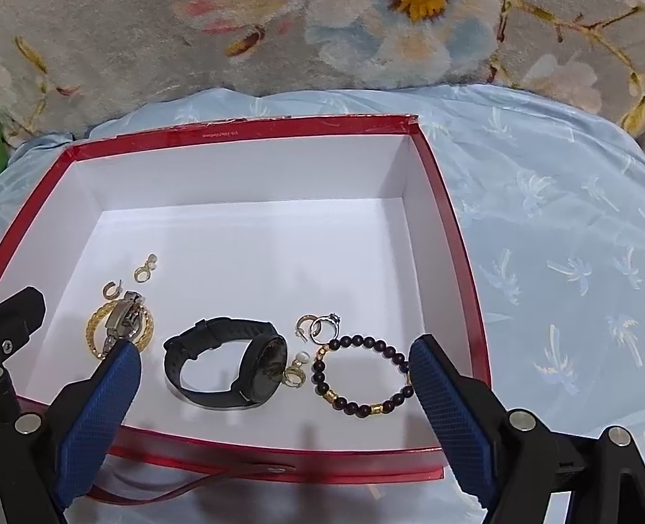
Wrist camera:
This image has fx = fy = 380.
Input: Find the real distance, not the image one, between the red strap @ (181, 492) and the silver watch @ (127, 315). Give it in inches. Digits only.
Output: 5.7
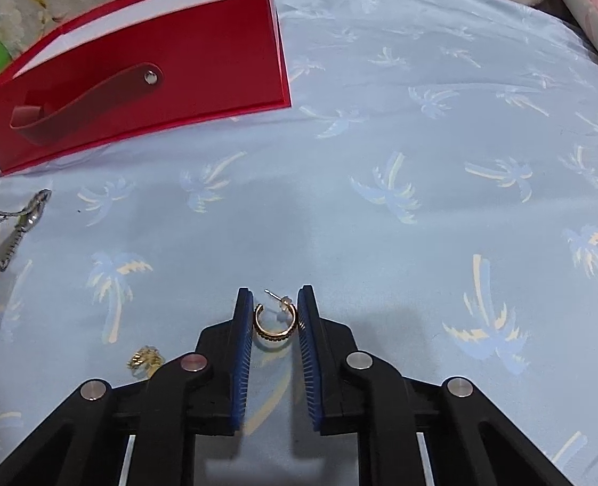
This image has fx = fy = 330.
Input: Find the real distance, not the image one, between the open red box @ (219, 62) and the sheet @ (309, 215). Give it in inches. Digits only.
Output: 5.2
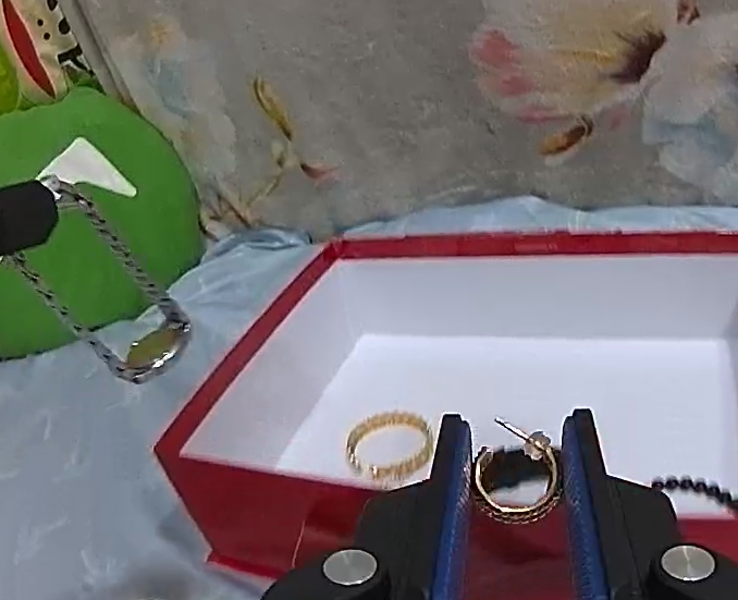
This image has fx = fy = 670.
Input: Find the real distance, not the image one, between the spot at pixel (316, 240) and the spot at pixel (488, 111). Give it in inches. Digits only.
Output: 10.6
